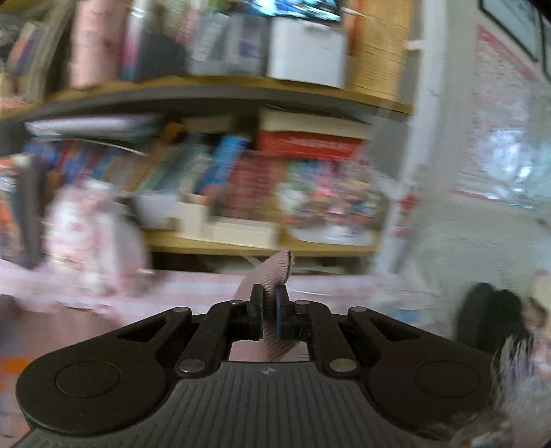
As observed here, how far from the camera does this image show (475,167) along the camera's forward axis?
41.5 centimetres

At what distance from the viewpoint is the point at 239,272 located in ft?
1.511

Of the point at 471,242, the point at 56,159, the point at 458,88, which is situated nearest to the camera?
the point at 458,88

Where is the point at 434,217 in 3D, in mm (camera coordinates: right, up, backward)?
(342, 24, -443)

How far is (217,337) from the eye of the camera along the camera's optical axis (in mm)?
69

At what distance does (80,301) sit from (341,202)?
487mm

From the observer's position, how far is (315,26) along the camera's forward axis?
0.266 m

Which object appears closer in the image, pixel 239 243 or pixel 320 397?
pixel 320 397

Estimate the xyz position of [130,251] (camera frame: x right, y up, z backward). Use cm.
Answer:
(-20.8, -3.4, -35.5)

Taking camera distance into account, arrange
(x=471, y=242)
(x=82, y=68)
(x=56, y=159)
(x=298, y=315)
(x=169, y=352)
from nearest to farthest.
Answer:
(x=169, y=352) < (x=298, y=315) < (x=82, y=68) < (x=56, y=159) < (x=471, y=242)

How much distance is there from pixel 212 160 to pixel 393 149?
0.329 metres

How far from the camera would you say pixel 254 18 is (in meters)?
0.261

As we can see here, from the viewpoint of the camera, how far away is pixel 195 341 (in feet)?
0.220

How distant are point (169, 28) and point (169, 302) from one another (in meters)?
0.438

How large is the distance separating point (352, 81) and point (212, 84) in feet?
0.682

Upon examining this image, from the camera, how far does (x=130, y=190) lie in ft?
1.437

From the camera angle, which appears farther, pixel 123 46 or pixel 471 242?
pixel 471 242

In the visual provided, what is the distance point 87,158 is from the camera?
40.6 centimetres

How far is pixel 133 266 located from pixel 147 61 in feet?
1.005

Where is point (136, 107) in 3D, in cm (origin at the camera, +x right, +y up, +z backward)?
(-24.9, 23.5, -40.8)

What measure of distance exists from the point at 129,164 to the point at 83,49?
0.242 metres

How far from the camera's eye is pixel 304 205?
0.458 metres

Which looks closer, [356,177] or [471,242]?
[356,177]
